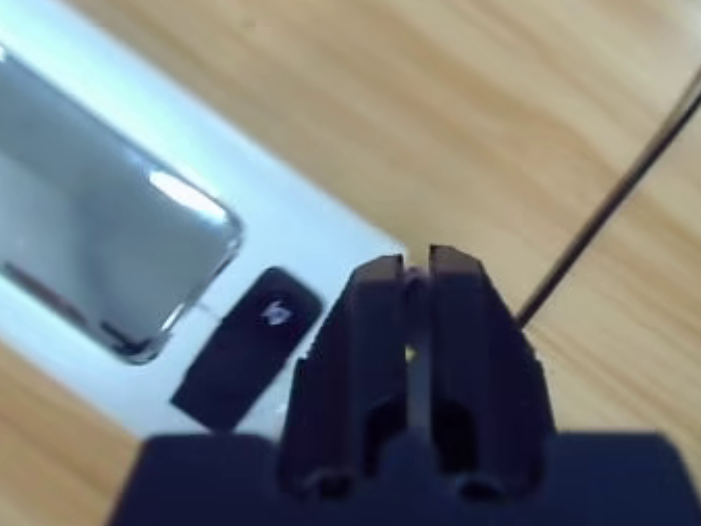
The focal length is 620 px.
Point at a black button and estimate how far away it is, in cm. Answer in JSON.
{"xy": [275, 312], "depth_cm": 17.0}
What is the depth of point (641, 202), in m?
0.409
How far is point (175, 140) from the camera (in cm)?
18.0
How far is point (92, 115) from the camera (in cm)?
17.5
